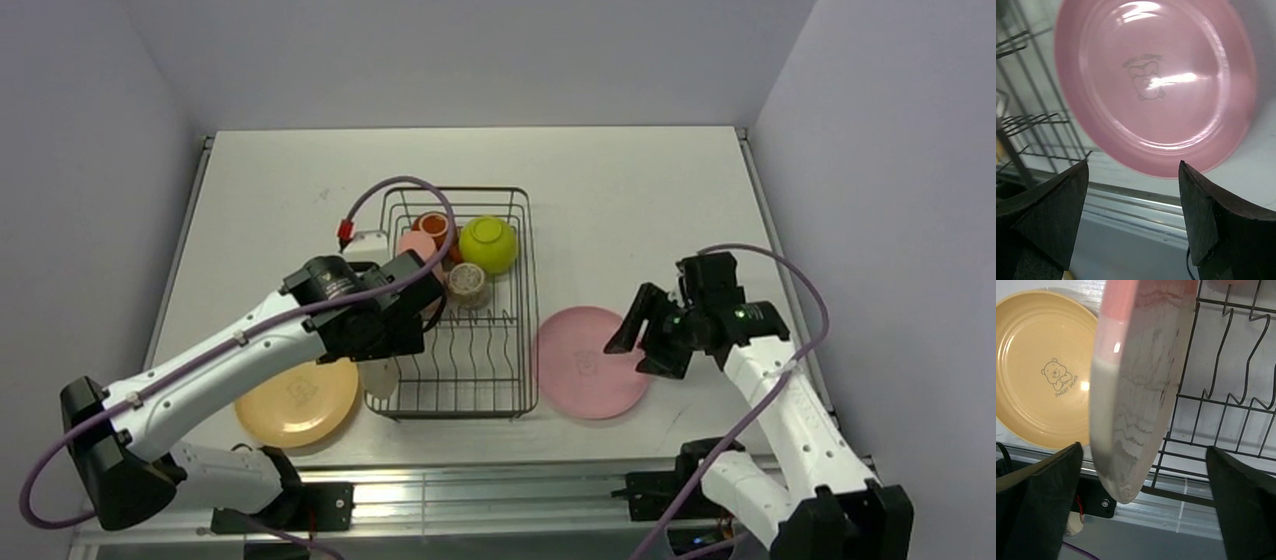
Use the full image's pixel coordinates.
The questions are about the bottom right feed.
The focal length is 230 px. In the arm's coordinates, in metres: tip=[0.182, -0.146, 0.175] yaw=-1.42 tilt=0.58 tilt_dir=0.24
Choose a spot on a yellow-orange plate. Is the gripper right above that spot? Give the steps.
Yellow-orange plate: pixel (1031, 392)
Where the gripper would land: (1156, 397)
Gap right in the image ≈ -0.175 m
Gap up in the image ≈ 0.003 m
Image right, in the arm's axes = (cos(yaw), sin(yaw)) = (cos(-1.42), sin(-1.42)) = (0.150, -0.989)
Image up, in the arm's axes = (-sin(yaw), cos(yaw)) = (0.989, 0.150)
Move = gap right × image right + gap up × image up = -0.175 × (0.150, -0.989) + 0.003 × (0.989, 0.150) = (-0.023, 0.174) m
Goal = tip + move = (0.182, -0.146) + (-0.023, 0.174) = (0.159, 0.028) m
Length of the move = √((-0.023)² + 0.174²) = 0.176 m
Lined up (within 0.02 m)? 0.176 ≥ 0.02, so no
